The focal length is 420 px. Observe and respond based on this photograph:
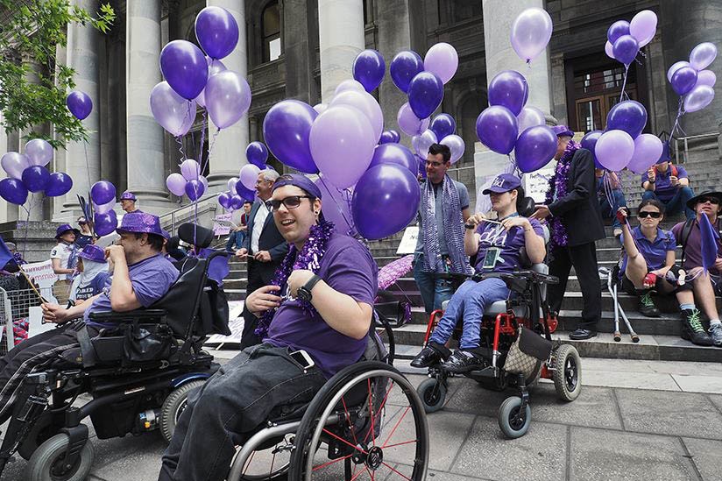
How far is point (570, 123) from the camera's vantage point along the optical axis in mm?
14016

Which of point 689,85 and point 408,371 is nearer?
point 408,371

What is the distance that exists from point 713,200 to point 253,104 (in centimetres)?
1837

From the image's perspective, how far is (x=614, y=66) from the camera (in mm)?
13562

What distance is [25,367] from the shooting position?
2531mm

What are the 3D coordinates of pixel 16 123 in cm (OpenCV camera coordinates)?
(-709, -242, 871)

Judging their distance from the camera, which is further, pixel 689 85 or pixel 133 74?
pixel 133 74

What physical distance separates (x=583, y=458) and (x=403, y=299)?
12.4ft

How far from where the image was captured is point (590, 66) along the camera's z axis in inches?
544

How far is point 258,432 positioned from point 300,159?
1.69 metres

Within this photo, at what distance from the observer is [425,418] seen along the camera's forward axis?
6.79 ft

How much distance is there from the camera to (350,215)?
281 centimetres

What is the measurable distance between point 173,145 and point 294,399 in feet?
70.8

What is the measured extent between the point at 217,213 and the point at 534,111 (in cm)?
923

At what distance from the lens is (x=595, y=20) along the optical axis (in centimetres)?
1341

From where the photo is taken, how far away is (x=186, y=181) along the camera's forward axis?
9914 mm

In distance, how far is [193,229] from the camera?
3.26 m

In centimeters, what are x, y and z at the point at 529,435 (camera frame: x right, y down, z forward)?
(110, 127, 277)

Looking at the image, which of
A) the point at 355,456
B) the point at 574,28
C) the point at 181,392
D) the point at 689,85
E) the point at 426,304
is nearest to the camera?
the point at 355,456

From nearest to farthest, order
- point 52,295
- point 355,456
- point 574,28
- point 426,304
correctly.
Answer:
point 355,456
point 426,304
point 52,295
point 574,28

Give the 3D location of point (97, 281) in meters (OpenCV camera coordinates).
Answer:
(-2.65, 0.41, 4.27)

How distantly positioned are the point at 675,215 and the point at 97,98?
20019 millimetres

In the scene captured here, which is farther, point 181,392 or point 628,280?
point 628,280
